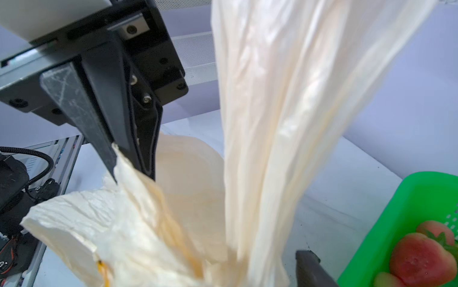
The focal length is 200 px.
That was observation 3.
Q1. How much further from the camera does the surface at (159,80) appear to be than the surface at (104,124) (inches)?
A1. 1.9 in

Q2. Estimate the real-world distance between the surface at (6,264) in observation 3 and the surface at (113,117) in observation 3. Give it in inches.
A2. 17.8 in

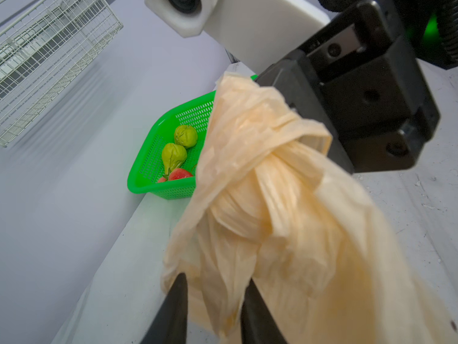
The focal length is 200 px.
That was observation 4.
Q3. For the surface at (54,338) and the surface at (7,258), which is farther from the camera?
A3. the surface at (54,338)

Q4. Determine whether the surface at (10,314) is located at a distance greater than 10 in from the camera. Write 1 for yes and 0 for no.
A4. 1

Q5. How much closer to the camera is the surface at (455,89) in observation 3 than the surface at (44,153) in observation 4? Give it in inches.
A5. 2.7 in

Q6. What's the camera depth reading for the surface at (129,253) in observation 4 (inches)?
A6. 18.9 in

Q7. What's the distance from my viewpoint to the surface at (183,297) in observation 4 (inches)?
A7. 3.1 in

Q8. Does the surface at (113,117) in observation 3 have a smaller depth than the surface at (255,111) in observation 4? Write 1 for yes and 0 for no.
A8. 0

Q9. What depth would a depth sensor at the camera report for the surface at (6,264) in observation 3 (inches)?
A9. 13.6 in

